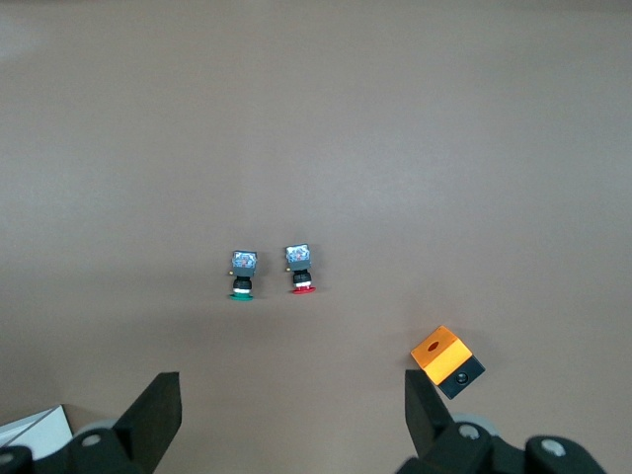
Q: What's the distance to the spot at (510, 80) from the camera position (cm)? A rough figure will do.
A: That's 61 cm.
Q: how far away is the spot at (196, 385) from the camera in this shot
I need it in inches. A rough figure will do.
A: Roughly 25 in.
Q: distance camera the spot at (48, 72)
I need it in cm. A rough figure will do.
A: It's about 60 cm away.
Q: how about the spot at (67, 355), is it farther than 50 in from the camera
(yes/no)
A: No
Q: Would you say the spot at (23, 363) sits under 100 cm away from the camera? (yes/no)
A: Yes
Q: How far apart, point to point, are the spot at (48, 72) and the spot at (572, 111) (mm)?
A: About 845 mm, straight-line.
